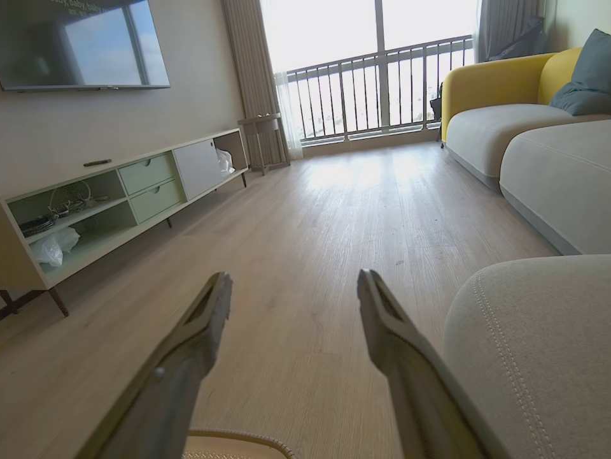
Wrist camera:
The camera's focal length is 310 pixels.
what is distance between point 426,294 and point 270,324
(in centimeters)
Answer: Roughly 47.5 centimetres.
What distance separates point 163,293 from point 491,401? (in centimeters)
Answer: 115.0 centimetres
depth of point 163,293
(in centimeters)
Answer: Maybe 120.6 centimetres.
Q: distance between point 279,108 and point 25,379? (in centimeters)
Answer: Straight line: 291.1 centimetres.
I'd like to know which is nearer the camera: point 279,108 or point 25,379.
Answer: Point 25,379 is closest.
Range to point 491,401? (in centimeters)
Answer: 33.3 centimetres, roughly.
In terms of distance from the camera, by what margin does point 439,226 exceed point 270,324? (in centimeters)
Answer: Around 41.8 centimetres deeper.
